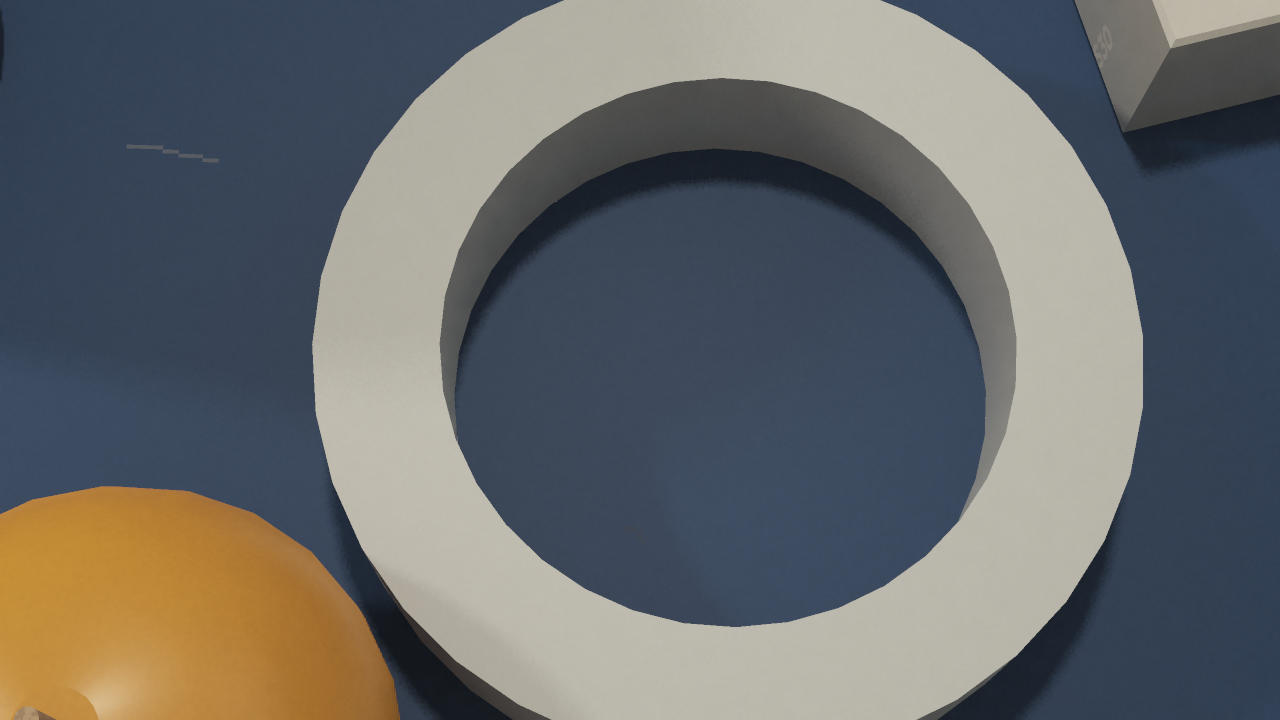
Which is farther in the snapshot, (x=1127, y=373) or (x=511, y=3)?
(x=511, y=3)

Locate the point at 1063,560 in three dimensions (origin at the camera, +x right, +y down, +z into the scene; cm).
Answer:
(5.4, 2.6, 25.9)

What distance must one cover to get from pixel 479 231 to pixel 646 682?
0.067m

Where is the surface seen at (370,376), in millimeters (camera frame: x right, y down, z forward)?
(-35, 2, 266)

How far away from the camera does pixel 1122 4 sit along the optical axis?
0.289 m

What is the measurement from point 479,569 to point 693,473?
0.042 m

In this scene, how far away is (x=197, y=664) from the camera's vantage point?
0.719 ft

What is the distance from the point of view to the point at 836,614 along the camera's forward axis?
0.841 feet

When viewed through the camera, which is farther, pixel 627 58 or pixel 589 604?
pixel 627 58

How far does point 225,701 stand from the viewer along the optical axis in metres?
0.219

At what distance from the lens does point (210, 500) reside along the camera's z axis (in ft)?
0.809

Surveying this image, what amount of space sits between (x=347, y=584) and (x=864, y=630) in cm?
7.4

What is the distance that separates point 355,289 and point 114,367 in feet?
0.146

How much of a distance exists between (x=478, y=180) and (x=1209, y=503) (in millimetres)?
112

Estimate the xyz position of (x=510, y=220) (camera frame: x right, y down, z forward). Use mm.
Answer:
(-18, -20, 289)

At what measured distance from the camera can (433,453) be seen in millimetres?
263

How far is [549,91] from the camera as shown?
0.913 ft

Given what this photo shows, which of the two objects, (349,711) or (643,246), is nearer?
(349,711)

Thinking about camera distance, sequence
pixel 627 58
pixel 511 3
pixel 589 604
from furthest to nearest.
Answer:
pixel 511 3, pixel 627 58, pixel 589 604

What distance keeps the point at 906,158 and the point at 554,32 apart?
5.2 centimetres

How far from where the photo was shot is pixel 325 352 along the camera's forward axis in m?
0.267

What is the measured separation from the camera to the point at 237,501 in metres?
0.285

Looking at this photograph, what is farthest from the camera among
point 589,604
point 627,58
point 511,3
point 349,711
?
point 511,3
